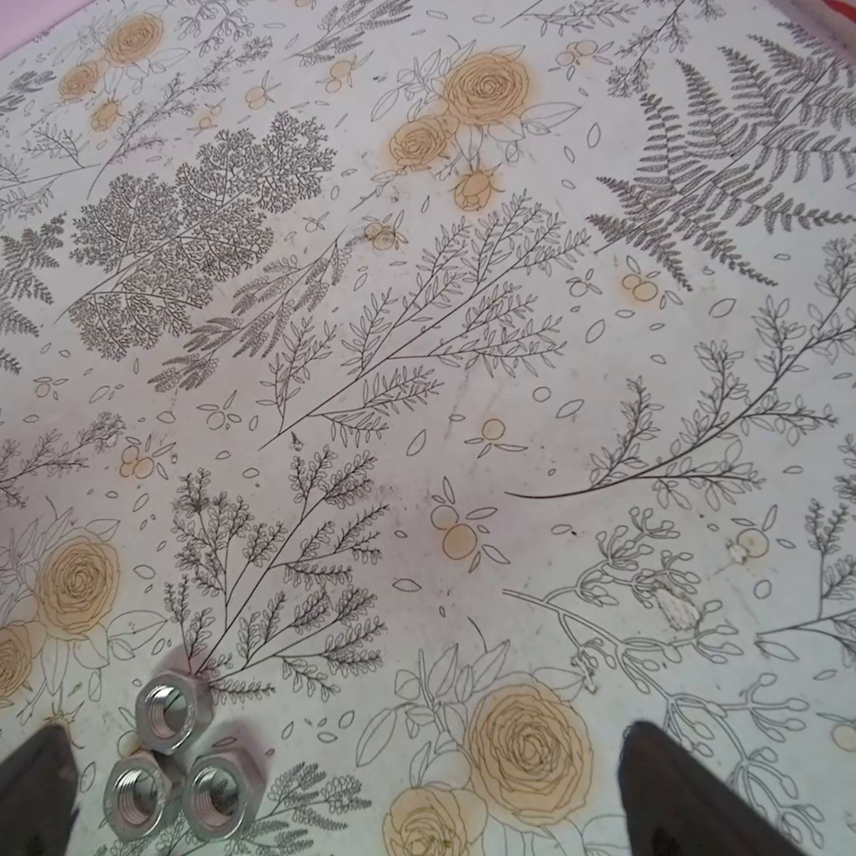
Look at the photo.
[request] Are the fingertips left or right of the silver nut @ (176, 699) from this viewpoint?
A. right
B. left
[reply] A.
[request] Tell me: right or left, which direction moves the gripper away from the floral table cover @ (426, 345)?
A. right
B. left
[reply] B.
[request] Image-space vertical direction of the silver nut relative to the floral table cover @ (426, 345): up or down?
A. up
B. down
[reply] B.
